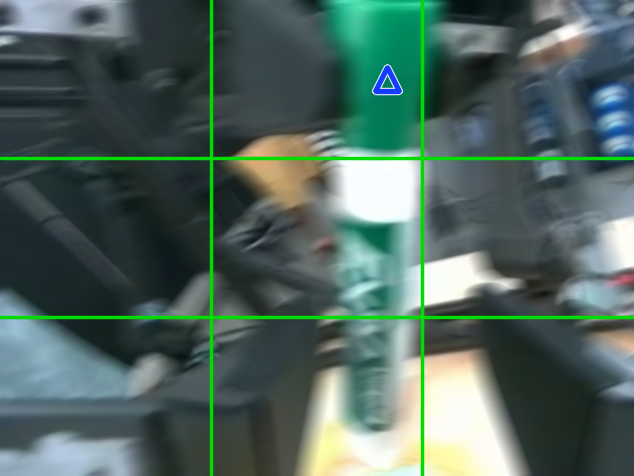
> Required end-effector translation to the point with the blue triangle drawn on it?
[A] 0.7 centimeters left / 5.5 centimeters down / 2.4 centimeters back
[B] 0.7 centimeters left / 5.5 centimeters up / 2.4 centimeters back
B
